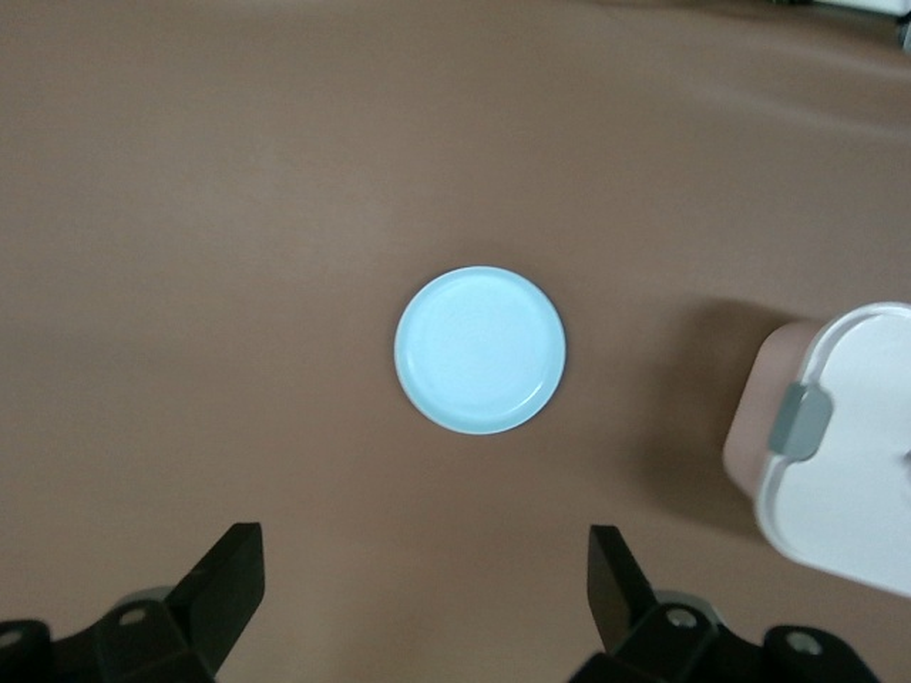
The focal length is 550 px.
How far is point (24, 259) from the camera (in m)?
0.632
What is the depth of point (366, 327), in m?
0.627
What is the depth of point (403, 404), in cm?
63.6
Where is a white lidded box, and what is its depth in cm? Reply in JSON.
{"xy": [854, 470], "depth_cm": 47.0}
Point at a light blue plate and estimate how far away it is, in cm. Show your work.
Pixel: (480, 350)
Opposite edges: (395, 350), (565, 350)
Apparent size = 565 - 395 = 170 px
True size: about 18.8 cm
Depth = focal length * true size / apparent size = 550 * 18.8 / 170 = 60.8 cm
